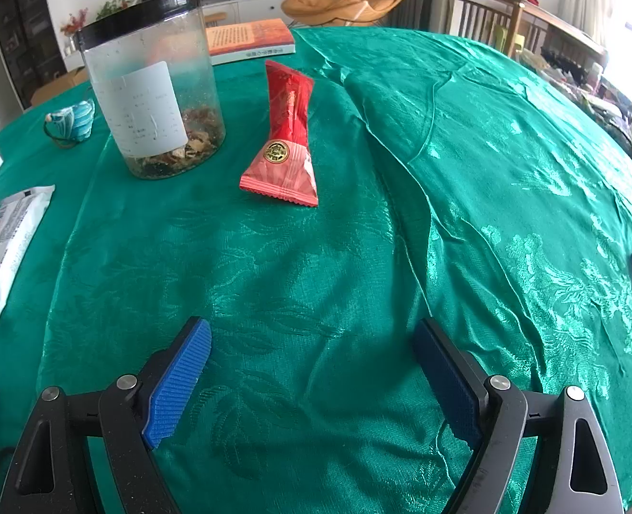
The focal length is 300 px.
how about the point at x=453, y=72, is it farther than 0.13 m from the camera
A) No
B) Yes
B
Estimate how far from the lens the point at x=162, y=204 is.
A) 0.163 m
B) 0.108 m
A
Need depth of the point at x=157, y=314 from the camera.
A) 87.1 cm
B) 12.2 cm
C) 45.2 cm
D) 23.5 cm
B
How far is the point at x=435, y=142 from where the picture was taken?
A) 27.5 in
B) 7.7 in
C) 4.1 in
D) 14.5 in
B
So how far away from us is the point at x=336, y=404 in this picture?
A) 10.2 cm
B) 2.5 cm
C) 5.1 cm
A
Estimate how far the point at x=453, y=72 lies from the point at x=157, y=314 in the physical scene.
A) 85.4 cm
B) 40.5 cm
B
